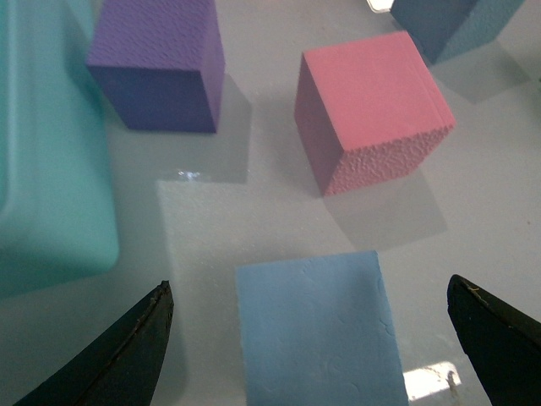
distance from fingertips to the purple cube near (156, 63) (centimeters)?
The fingertips are 13.4 cm from the purple cube near (156, 63).
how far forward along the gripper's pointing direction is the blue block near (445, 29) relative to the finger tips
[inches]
The blue block near (445, 29) is 7.1 in ahead.
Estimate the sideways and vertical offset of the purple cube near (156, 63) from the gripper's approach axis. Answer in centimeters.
To center the purple cube near (156, 63) on the tool axis, the gripper moves 6.6 cm to the left and 4.8 cm up.
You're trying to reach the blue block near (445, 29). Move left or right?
Right, no doubt.
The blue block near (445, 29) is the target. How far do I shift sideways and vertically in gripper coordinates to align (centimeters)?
The alignment correction needed for the blue block near (445, 29) in gripper coordinates is 11.2 cm to the right and 6.1 cm up.
